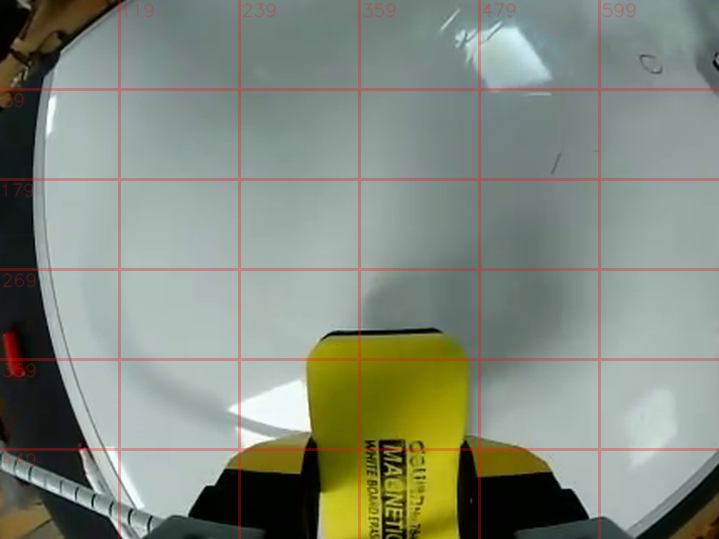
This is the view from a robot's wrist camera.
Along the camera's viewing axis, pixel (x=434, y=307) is 16.4cm out.
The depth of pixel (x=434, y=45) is 17.9cm.
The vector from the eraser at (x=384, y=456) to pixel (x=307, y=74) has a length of 19.5cm.
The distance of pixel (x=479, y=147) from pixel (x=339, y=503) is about 17.3cm.
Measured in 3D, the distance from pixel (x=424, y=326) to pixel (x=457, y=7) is 20.8cm.
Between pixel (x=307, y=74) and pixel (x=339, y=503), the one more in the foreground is pixel (x=339, y=503).
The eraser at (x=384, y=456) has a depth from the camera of 8.9cm.
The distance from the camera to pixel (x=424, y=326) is 16.4cm.
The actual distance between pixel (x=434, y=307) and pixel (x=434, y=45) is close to 15.6cm.
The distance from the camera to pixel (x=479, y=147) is 17.1cm.
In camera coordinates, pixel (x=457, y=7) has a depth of 18.2cm.
